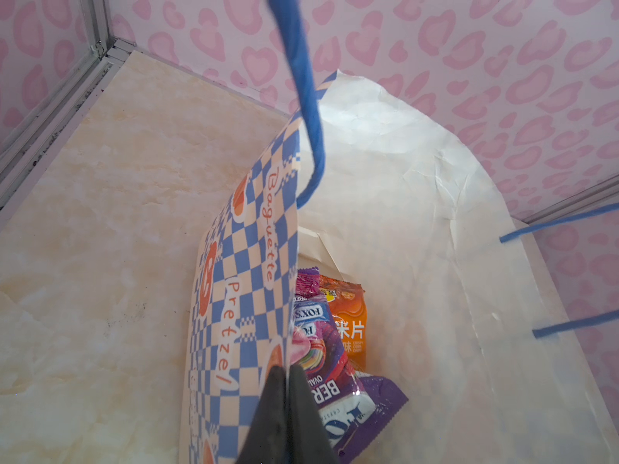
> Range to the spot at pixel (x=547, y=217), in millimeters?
839
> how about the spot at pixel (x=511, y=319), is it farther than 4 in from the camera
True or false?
true
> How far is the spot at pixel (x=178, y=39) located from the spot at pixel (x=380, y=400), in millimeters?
627
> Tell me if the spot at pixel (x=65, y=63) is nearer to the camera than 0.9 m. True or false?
true
